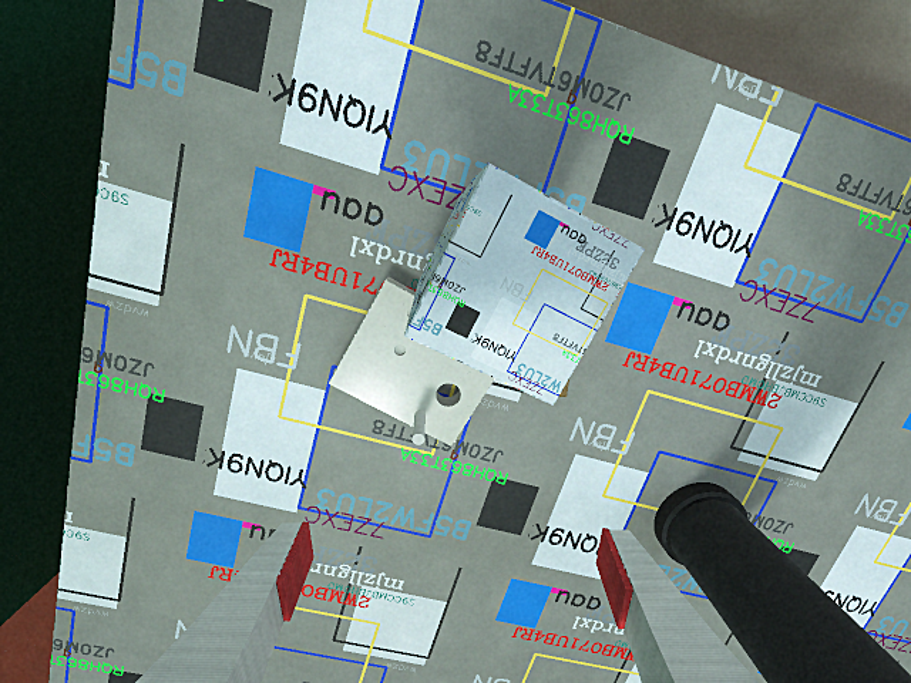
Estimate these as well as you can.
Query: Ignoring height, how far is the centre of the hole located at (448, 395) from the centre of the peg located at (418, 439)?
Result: ~0.03 meters
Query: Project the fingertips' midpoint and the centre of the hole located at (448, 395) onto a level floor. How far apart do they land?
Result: ~0.05 meters
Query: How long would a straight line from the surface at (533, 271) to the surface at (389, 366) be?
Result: ~0.22 meters
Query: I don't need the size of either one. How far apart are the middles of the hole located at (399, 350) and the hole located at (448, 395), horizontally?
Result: ~0.06 meters
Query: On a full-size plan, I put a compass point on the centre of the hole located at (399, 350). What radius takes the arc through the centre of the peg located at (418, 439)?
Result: ~0.06 meters
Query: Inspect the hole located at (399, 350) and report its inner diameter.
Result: ~0.01 meters
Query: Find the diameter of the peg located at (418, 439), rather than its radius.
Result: ~0.01 meters
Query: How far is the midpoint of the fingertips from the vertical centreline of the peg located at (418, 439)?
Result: ~0.07 meters
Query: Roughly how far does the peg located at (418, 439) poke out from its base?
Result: ~0.05 meters
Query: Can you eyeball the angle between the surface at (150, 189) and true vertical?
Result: ~90°
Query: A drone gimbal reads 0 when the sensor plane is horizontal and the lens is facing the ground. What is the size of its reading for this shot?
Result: ~15°
